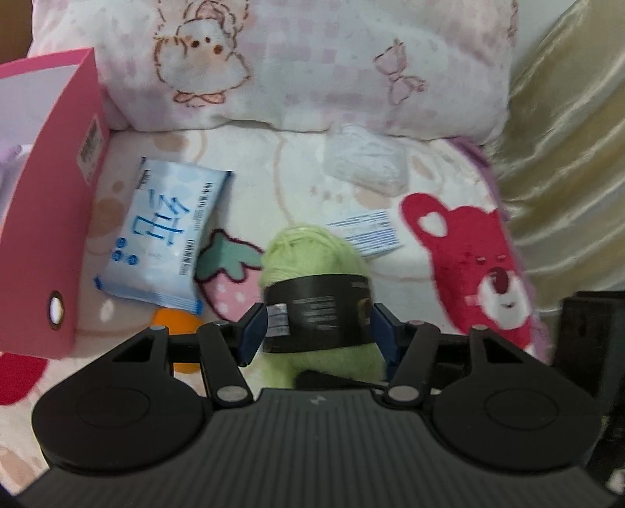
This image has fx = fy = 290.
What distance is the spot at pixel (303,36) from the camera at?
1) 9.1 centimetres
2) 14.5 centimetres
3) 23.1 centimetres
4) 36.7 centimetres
3
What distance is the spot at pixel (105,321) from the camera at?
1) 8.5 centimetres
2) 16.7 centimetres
2
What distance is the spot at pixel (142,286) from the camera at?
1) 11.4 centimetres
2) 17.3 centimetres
2
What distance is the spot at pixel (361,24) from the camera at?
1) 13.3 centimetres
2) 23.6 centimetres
2
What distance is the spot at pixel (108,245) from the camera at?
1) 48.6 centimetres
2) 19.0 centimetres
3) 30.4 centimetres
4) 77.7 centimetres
2
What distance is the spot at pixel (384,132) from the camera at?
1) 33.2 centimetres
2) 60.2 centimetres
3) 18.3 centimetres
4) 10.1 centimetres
1
